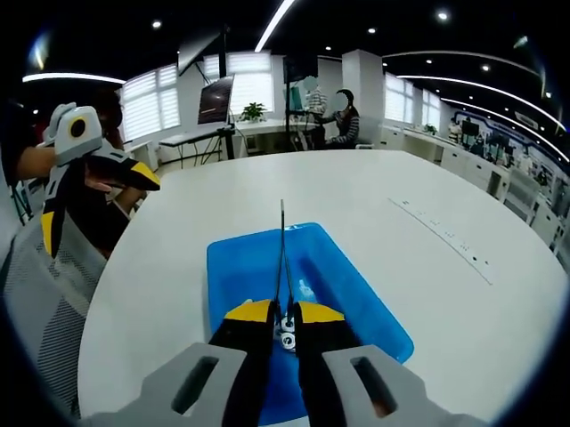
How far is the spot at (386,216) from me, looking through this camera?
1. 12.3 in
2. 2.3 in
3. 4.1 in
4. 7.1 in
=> 1
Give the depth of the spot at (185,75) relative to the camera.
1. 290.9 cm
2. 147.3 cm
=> 1
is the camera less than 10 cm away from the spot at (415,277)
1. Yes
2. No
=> 2
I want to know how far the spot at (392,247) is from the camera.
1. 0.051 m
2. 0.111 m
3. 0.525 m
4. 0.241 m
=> 4
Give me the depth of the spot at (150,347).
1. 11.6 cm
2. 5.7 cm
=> 1
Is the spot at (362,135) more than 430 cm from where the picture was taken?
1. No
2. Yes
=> 1
